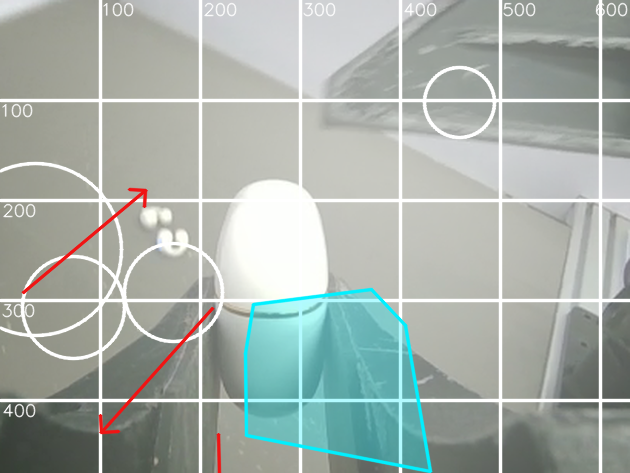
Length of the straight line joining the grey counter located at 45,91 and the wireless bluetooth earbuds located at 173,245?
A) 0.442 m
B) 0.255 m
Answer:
B
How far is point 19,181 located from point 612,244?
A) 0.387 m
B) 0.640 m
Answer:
B
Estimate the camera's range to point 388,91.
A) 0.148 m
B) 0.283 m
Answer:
A
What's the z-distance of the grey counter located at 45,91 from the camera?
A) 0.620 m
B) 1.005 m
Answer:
A
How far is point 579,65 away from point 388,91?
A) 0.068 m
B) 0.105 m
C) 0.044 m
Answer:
C
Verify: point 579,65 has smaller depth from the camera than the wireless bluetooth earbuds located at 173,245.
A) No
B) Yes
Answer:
B
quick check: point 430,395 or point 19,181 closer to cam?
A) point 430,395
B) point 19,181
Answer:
A
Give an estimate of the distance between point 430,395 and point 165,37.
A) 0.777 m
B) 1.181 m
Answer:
A
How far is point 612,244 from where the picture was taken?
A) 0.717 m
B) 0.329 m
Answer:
A
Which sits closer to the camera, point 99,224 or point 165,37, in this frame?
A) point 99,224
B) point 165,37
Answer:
A
